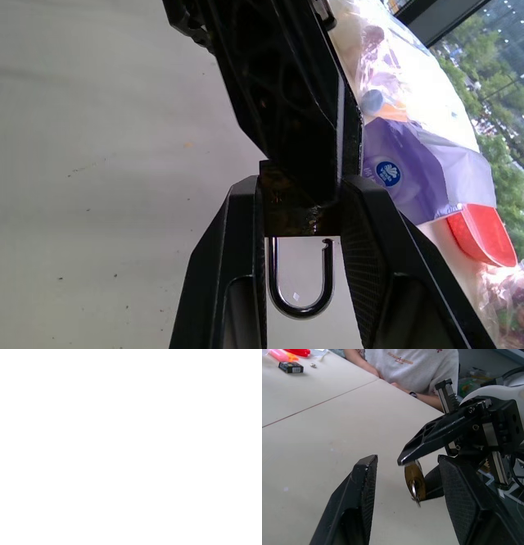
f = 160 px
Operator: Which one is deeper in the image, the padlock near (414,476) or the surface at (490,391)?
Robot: the surface at (490,391)
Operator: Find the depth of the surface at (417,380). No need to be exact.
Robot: 731 mm
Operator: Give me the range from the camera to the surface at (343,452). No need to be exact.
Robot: 259 mm
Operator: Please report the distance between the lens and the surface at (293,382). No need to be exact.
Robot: 352 mm
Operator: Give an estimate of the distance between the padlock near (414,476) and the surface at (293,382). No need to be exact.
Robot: 373 mm
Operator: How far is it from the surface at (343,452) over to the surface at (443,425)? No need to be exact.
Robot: 189 mm
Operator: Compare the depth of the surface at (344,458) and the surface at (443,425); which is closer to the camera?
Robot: the surface at (443,425)
